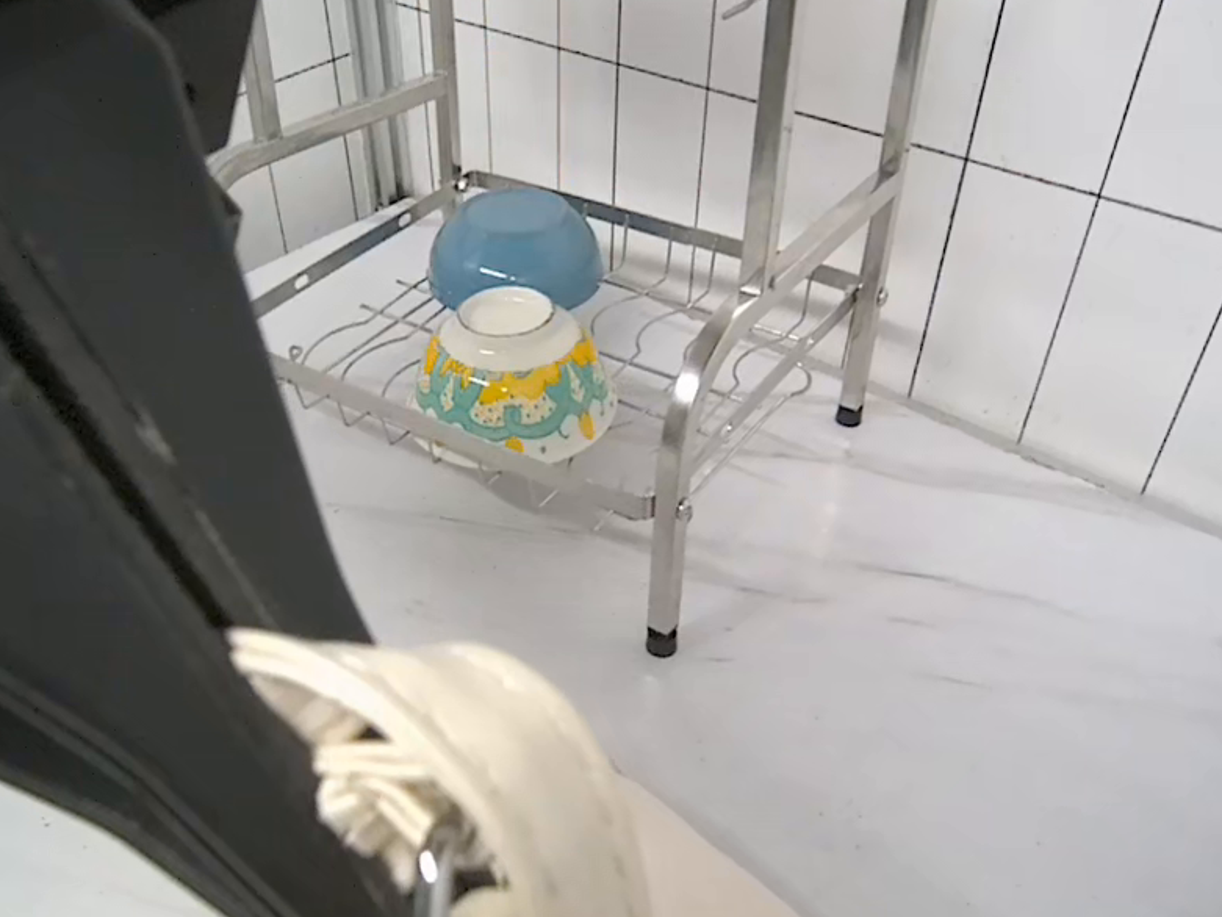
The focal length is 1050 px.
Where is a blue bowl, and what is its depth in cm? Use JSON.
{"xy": [515, 233], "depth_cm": 64.3}
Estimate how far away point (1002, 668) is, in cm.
50.8
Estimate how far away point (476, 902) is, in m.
0.089
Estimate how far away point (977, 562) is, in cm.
55.9
